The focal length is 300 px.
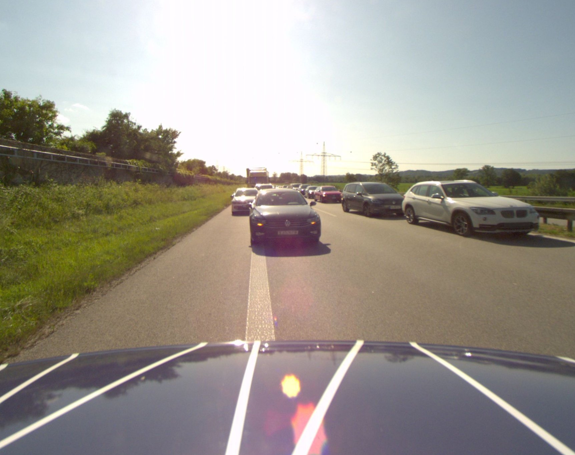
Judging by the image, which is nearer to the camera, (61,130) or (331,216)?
(61,130)

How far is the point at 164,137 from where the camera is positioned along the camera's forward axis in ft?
87.3

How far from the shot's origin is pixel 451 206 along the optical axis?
930 cm

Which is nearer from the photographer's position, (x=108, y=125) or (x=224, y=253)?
(x=224, y=253)

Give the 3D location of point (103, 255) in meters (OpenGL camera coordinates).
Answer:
(-4.64, -0.71, -7.35)

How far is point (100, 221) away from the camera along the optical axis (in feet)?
34.0

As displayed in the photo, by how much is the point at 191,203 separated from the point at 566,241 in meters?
21.6

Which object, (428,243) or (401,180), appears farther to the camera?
(401,180)

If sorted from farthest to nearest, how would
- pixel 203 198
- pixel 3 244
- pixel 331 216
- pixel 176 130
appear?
1. pixel 203 198
2. pixel 176 130
3. pixel 331 216
4. pixel 3 244

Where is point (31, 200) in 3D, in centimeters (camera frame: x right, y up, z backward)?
(-759, 78, -823)

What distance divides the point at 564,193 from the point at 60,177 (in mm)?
34148

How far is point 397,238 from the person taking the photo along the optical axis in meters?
9.38

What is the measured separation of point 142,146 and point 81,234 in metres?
17.8

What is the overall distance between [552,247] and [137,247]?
33.9 feet

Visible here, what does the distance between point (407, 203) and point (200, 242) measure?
759 cm

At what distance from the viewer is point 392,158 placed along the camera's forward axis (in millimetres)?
65462

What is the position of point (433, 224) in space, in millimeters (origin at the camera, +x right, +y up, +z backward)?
(4509, 163, -10074)

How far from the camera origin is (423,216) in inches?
422

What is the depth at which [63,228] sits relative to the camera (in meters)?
8.69

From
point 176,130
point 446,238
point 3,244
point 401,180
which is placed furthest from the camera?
point 401,180

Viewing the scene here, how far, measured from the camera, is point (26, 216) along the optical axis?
301 inches

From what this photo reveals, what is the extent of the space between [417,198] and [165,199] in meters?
15.3

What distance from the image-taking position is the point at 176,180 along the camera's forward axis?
91.9 ft
